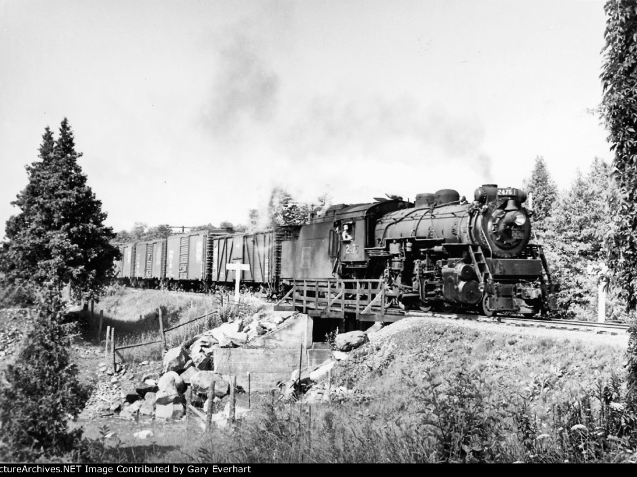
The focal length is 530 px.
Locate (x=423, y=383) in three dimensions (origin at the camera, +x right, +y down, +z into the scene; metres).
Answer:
(2.27, 3.14, 11.42)

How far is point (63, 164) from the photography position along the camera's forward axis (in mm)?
15870

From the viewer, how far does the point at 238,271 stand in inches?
898

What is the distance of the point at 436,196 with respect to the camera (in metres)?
17.1

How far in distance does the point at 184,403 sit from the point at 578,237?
65.4 ft

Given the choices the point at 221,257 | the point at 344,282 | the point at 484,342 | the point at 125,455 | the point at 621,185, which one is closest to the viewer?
the point at 621,185

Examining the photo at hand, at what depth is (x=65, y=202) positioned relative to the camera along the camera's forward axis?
16411 mm

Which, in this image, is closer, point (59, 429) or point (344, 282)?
point (59, 429)

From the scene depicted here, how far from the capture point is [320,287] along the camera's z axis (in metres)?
19.4

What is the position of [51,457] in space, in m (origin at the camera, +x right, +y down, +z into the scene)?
(-3.81, 3.12, 7.57)

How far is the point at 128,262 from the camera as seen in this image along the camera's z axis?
145ft

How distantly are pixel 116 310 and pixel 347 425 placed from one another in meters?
25.8

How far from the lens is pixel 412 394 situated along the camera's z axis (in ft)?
29.9

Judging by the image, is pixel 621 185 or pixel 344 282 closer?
pixel 621 185

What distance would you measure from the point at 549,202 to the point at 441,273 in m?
19.8

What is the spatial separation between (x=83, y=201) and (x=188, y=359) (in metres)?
6.35

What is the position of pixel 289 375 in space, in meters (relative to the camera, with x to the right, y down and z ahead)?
(-0.92, 4.43, 17.01)

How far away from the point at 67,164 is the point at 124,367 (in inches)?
286

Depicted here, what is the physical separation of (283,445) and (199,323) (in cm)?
1614

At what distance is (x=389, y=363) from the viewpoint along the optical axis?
13.3 m

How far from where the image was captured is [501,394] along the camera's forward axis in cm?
864

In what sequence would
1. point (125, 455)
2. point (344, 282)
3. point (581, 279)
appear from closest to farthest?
point (125, 455)
point (344, 282)
point (581, 279)

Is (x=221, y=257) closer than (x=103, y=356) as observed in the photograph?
No
